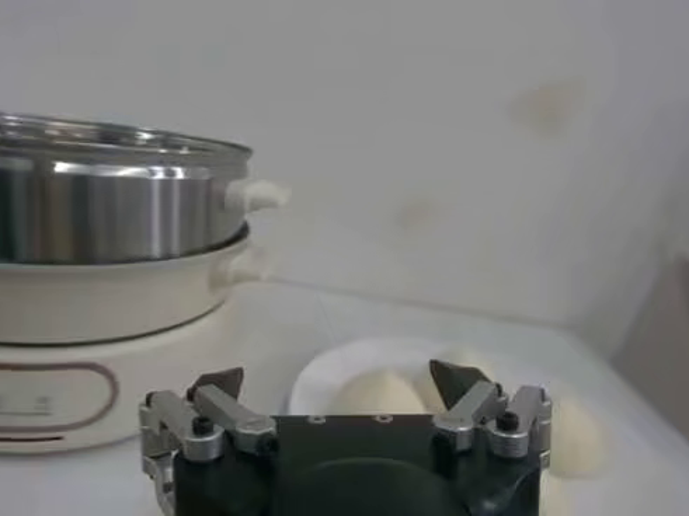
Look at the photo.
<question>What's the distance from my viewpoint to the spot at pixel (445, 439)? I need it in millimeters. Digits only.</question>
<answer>155</answer>
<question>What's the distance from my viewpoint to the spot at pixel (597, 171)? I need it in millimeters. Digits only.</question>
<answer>685</answer>
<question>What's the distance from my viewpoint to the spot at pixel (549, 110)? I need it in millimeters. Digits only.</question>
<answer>671</answer>
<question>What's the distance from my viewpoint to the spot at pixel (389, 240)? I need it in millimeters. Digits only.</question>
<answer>706</answer>
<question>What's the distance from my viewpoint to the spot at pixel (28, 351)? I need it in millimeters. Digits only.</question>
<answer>254</answer>
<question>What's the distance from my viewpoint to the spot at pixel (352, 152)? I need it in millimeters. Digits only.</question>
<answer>685</answer>
